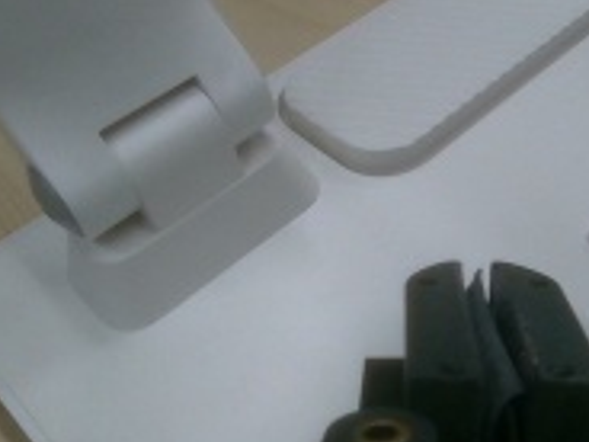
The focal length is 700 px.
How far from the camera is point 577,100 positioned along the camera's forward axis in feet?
0.481

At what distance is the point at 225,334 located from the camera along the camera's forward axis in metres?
0.122

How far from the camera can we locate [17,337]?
12.8 cm

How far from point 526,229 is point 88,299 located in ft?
0.262

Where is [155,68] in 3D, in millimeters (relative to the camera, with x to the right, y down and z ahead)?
(-21, -23, 114)

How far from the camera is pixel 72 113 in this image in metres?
0.109

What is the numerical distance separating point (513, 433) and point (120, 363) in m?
0.072

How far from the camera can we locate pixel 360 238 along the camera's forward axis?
13.1 centimetres

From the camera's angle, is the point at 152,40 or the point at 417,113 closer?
the point at 152,40

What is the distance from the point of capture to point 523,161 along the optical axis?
0.450ft

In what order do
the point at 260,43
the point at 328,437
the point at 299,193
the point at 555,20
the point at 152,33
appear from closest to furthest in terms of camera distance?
the point at 328,437 < the point at 152,33 < the point at 299,193 < the point at 555,20 < the point at 260,43

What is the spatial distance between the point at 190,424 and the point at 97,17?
0.062 meters

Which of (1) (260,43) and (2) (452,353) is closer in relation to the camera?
(2) (452,353)

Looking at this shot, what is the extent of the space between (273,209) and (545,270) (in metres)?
0.051

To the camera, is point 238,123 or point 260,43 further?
point 260,43

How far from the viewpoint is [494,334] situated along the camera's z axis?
84mm

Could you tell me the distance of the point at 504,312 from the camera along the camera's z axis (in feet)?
0.280

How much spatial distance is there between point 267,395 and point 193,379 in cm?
1.3

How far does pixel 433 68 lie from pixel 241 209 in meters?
0.058

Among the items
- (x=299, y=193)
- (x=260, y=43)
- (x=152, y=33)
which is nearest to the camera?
(x=152, y=33)

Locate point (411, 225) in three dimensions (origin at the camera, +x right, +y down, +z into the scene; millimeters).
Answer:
(22, 1, 131)

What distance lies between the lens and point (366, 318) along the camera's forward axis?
119mm

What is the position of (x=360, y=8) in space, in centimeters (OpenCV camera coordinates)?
(2.0, -6.3, 21.3)
